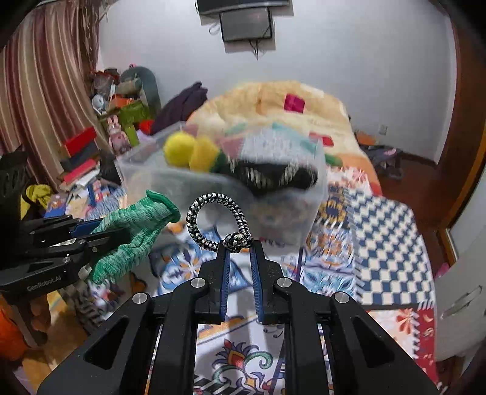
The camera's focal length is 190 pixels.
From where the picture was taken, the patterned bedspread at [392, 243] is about 183 mm away.
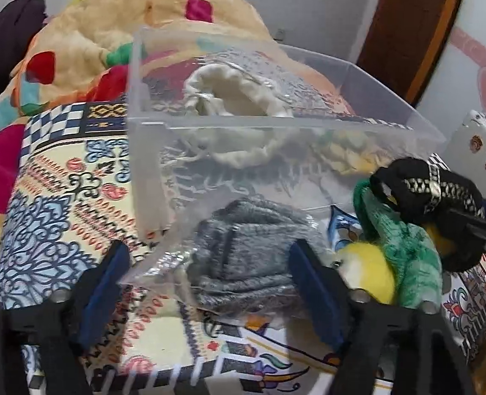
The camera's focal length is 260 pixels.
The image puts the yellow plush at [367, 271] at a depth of 105 mm.
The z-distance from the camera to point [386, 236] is 117 mm.
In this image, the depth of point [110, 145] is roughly 179 mm.
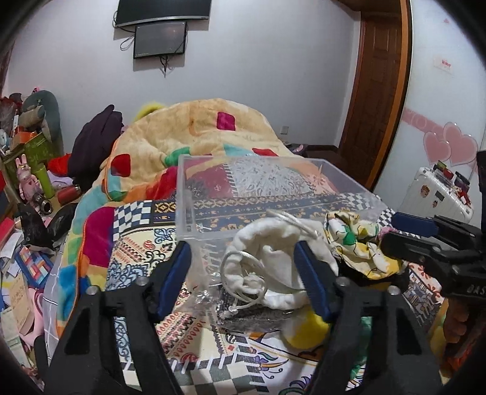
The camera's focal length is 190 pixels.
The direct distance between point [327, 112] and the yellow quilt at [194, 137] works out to 1884 mm.
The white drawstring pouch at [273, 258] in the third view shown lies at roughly 116 mm from the camera.
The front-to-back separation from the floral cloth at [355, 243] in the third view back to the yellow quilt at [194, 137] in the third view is 542 mm.
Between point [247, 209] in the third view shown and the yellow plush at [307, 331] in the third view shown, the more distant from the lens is point [247, 209] in the third view shown.
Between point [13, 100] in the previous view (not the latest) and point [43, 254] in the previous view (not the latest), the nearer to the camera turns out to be point [43, 254] in the previous view (not the latest).
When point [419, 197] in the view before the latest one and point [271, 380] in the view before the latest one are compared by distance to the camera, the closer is point [271, 380] in the view before the latest one.
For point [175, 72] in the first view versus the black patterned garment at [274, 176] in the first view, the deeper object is point [175, 72] in the first view.
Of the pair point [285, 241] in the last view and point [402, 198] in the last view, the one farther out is point [402, 198] in the last view.
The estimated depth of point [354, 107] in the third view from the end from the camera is 1244 mm.
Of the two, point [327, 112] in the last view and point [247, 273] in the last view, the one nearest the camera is point [247, 273] in the last view.
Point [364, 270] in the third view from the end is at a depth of 163 mm.
